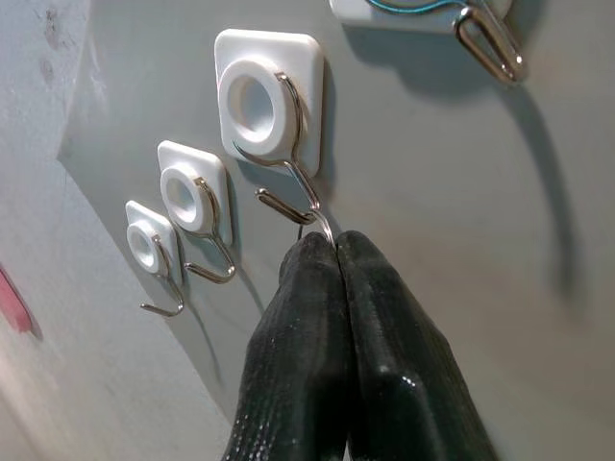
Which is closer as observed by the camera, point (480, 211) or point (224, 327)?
point (480, 211)

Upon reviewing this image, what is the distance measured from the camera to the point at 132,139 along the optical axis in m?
0.196

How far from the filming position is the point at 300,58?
0.353 ft

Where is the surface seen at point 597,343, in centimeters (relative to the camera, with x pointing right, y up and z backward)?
(6.5, -2.6, -8.7)

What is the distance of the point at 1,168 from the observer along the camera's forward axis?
0.372m

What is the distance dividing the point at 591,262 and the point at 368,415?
0.059m

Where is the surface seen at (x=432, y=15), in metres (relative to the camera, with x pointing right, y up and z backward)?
(0.026, 0.044, -0.081)

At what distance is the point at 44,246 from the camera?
0.386 meters

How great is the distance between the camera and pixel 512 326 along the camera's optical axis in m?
0.098

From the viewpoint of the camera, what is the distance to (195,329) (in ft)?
0.753

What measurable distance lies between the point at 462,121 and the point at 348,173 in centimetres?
3.6

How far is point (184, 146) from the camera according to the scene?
0.162 meters

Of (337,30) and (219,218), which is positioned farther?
(219,218)

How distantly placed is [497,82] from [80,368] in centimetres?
56.4

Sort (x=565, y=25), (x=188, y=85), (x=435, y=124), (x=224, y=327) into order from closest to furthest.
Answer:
(x=565, y=25) < (x=435, y=124) < (x=188, y=85) < (x=224, y=327)

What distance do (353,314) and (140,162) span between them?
0.167m

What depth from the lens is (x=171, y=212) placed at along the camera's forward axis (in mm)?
178

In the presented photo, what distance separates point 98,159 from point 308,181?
0.554ft

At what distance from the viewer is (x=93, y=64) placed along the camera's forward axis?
19.4cm

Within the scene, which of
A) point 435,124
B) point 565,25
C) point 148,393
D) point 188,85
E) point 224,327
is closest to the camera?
point 565,25

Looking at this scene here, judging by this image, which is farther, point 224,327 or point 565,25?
point 224,327

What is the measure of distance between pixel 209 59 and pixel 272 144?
1.63 inches

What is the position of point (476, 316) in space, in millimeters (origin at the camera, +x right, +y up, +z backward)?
(45, -24, -104)
